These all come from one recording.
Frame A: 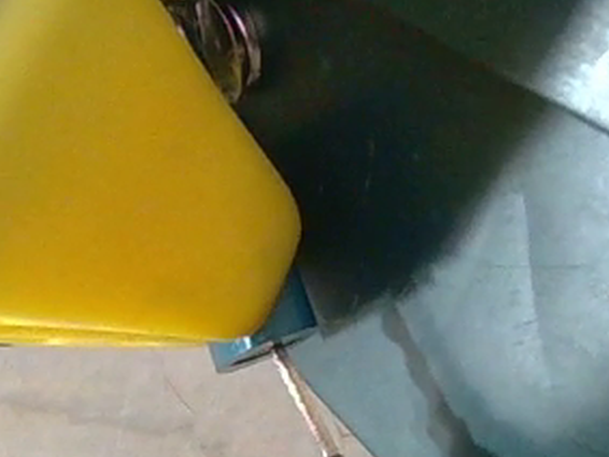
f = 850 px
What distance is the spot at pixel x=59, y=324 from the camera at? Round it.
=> Around 3 in.
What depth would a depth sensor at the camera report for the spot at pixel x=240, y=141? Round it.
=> Around 3 in.
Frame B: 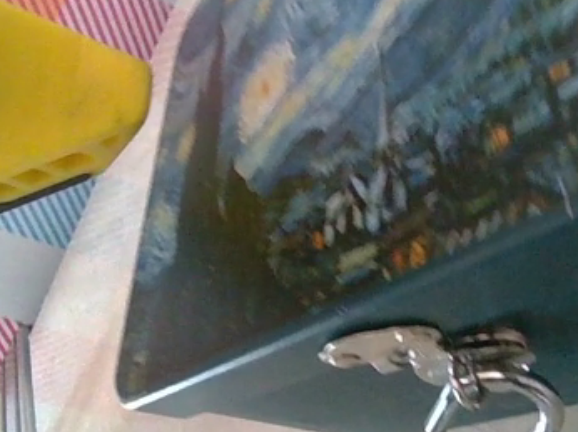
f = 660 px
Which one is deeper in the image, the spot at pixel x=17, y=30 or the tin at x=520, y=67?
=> The spot at pixel x=17, y=30.
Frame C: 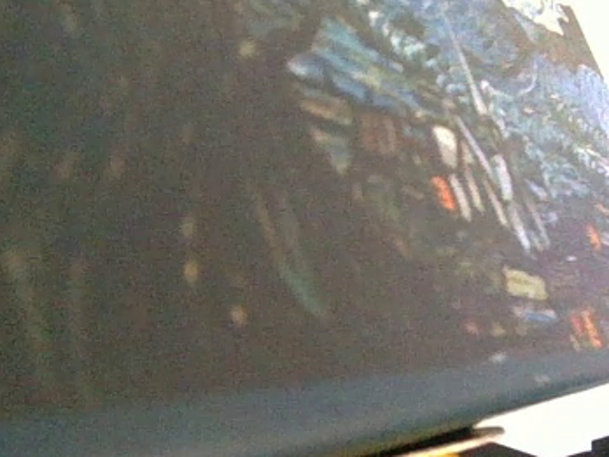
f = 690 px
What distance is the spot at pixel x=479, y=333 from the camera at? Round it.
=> Around 3 in.
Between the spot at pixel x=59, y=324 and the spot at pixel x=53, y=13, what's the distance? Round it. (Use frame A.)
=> Around 1 in.
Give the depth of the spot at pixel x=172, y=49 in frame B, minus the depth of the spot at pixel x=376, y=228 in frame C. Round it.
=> 18 in.
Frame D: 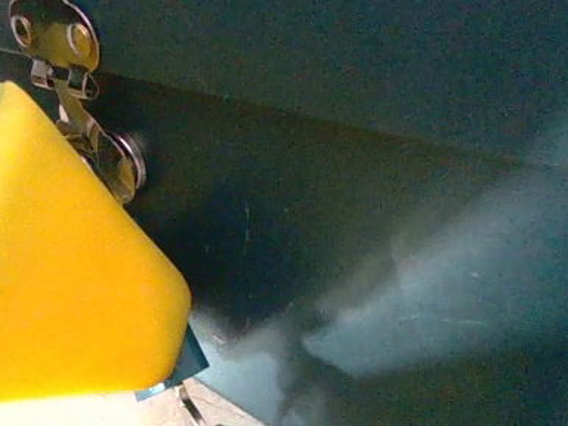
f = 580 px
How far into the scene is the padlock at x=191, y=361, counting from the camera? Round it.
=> Around 4 in.
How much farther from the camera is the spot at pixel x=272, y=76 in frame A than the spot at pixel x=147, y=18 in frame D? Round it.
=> 1 in.
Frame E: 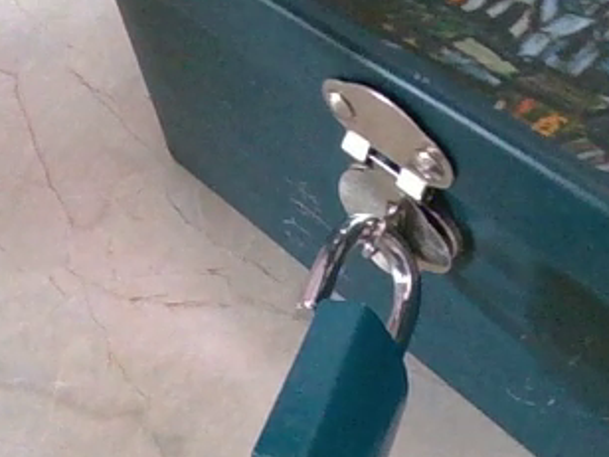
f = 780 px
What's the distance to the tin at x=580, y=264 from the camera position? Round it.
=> Around 4 in.
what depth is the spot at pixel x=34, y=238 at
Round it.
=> Around 7 in.
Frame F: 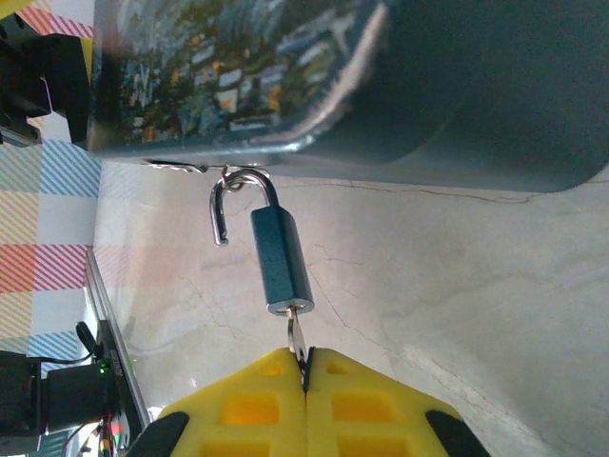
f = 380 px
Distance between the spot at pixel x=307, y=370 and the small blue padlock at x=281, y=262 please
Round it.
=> Around 1 in.
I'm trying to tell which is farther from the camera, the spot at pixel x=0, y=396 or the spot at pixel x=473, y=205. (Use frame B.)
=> The spot at pixel x=0, y=396.
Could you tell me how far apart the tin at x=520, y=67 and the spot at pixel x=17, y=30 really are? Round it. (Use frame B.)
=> Around 5 in.
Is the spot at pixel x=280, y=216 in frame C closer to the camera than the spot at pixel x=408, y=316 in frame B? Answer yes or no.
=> Yes.
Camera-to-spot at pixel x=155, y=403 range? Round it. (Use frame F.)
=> Around 12 in.
